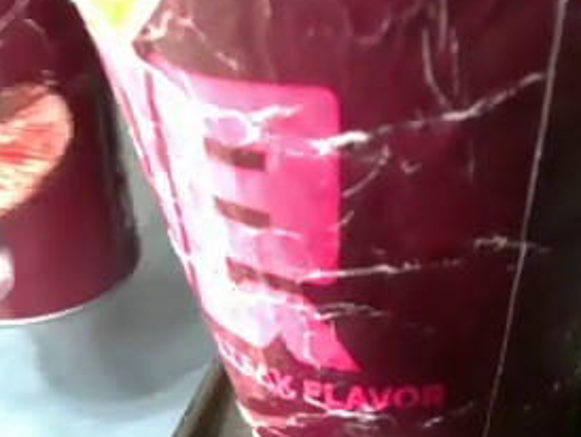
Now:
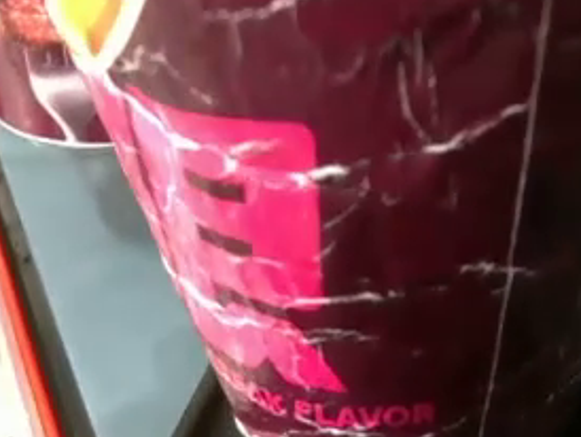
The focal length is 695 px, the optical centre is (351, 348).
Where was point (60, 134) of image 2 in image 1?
out of view
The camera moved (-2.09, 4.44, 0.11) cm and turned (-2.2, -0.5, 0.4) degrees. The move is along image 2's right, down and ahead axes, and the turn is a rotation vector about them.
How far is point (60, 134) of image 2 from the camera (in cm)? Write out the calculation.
Same point in image 1: out of view, so can't triangulate
Estimated depth ≈ 19.3 cm
